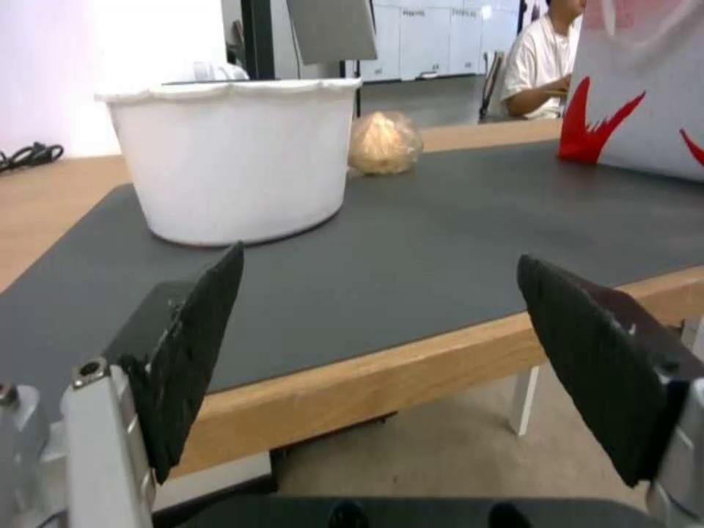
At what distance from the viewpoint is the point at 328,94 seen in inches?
11.35

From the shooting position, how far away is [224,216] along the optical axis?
0.280m

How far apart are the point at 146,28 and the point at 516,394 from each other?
124.7 centimetres

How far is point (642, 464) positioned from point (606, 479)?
127.5 cm

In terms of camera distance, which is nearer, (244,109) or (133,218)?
(244,109)

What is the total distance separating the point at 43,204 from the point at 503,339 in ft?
1.670

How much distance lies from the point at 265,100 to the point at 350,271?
0.111 meters

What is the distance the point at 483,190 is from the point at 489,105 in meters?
2.051

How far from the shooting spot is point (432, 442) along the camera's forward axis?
1.151 metres

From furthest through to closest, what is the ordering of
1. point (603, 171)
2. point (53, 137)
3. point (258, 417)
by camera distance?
point (53, 137), point (603, 171), point (258, 417)

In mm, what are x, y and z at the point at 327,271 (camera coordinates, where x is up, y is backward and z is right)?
(-4, -261, -17)

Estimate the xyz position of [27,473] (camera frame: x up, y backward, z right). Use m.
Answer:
(-0.032, -0.071, -0.065)

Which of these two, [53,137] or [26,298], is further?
[53,137]

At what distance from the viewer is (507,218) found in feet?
1.113

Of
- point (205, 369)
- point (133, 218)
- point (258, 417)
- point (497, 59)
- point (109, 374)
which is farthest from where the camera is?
point (497, 59)

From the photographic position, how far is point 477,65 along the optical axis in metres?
3.065

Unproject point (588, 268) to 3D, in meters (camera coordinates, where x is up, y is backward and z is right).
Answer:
(-0.002, -0.255, 0.172)

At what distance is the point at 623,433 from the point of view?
0.081m

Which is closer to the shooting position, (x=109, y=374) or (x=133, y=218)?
(x=109, y=374)

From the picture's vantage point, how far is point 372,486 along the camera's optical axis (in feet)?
3.408

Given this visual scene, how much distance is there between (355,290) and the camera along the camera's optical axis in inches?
9.32

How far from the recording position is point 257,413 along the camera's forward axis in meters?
0.160

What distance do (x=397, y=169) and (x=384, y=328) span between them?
0.304 m
